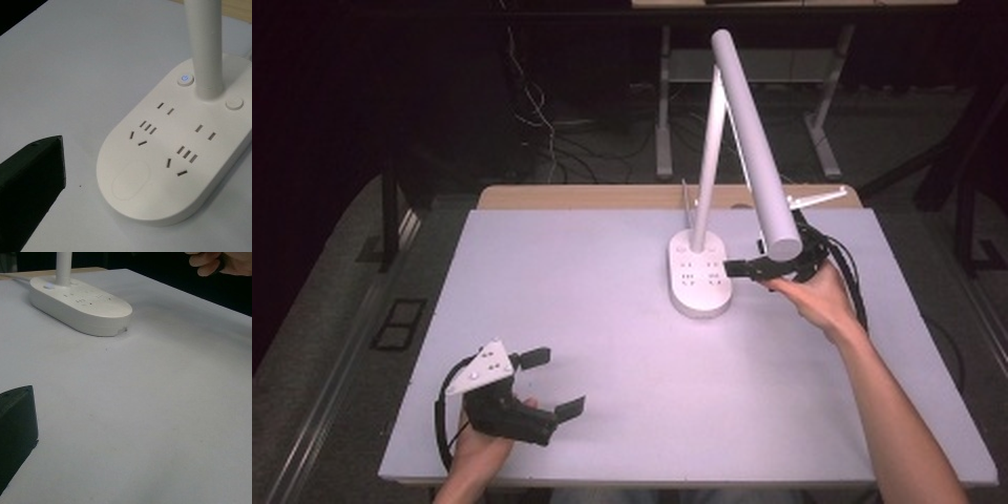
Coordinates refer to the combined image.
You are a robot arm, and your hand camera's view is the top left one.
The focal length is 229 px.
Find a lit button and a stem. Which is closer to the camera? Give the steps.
Lit button: at (184, 79), depth ≈ 21.8 cm
Stem: at (204, 47), depth ≈ 15.5 cm
Comparison: 15.5 < 21.8
Answer: stem
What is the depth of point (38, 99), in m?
0.32
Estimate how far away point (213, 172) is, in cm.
16.7
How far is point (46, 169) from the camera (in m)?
0.08
